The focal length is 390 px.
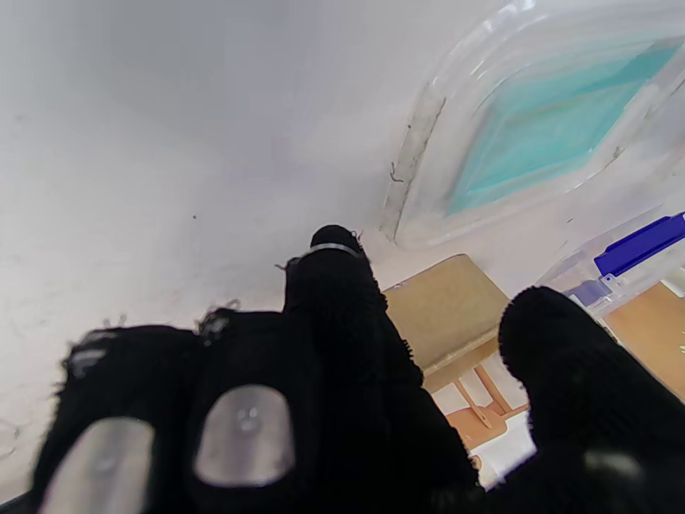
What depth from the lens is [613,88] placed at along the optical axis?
0.623 ft

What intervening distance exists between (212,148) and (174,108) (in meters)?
0.01

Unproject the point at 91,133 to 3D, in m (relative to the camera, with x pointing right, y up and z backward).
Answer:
(-0.058, 0.029, -0.091)

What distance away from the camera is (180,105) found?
9.6 centimetres

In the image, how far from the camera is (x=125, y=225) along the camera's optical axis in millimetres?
114

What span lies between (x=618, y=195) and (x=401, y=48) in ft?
1.05

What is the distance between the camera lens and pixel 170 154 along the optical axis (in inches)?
4.10

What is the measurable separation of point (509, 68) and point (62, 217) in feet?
0.50

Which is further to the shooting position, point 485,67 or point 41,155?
point 485,67

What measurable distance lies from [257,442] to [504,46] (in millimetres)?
141

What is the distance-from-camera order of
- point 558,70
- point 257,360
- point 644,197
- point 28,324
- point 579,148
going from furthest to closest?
1. point 644,197
2. point 579,148
3. point 558,70
4. point 28,324
5. point 257,360

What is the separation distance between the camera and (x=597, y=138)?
0.23 meters

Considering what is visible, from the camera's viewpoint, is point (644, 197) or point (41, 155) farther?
point (644, 197)

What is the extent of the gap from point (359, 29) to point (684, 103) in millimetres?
266

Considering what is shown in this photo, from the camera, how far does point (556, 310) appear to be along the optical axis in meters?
0.10

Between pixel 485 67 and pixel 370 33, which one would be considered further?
pixel 485 67

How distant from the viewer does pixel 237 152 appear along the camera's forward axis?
0.11m

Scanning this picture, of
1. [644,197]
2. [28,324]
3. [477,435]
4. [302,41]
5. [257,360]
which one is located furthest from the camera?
[477,435]

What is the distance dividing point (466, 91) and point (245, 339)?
11.7 cm

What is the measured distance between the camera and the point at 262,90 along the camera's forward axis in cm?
10.3

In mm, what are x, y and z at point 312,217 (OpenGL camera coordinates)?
(-12, 15, -153)

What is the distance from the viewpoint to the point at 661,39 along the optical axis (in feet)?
0.58

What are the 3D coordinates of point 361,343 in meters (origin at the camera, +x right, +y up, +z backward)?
(0.004, -0.020, -0.090)
